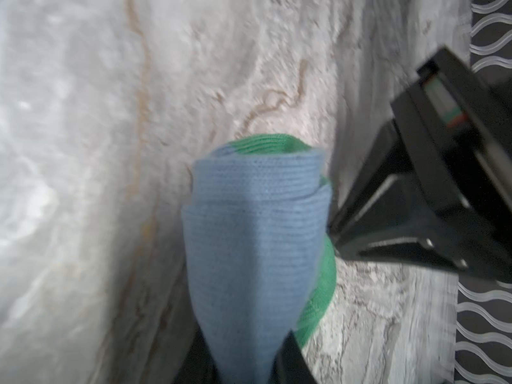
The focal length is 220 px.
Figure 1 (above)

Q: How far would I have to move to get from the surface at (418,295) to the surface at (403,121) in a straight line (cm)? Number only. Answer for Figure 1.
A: 30.2
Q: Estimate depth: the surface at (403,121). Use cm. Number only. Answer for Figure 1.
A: 10.1
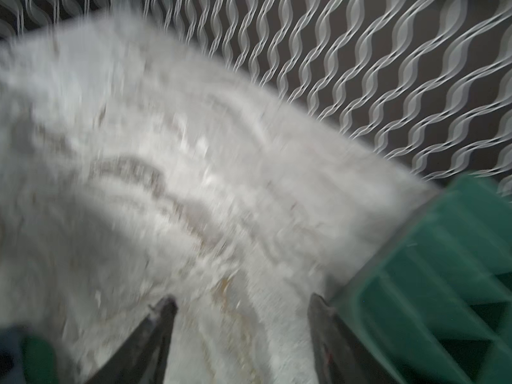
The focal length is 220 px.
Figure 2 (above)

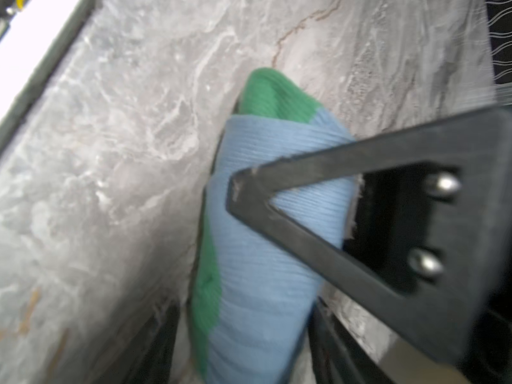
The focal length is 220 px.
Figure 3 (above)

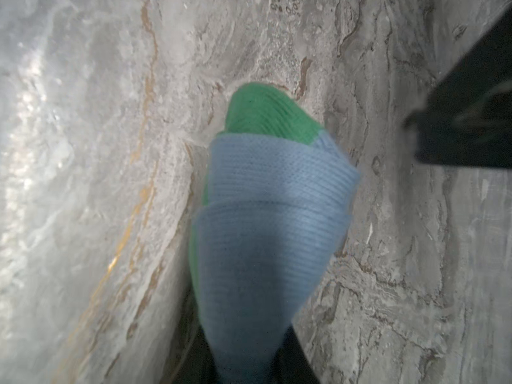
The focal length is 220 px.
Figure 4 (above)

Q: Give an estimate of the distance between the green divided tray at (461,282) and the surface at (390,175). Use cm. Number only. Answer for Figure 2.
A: 19.2
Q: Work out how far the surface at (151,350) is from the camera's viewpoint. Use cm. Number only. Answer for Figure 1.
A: 8.3
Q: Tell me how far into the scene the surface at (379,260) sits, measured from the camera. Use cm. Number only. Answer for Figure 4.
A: 17.8
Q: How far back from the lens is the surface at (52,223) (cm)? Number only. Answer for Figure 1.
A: 6.2
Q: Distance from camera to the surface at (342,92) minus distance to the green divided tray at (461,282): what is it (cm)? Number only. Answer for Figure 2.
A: 16.7
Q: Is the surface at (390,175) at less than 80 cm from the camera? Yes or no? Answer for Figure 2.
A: yes
